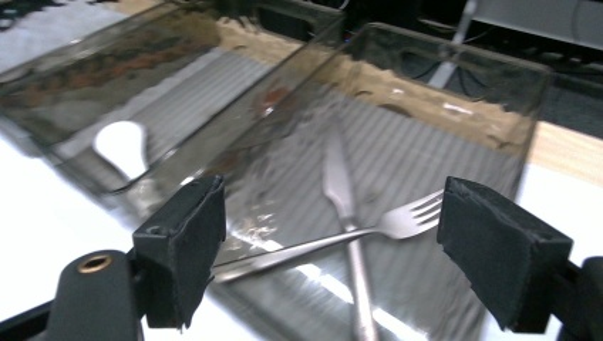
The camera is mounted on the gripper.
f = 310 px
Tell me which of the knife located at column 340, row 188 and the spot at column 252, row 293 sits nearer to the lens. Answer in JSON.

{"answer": "spot at column 252, row 293"}

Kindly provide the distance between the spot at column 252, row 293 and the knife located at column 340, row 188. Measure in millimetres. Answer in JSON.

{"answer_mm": 104}

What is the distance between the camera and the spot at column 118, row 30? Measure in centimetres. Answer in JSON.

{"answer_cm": 29.1}

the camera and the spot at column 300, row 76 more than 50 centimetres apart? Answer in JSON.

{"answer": false}

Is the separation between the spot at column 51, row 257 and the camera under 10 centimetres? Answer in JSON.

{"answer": false}

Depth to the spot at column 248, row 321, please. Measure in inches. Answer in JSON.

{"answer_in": 7.0}

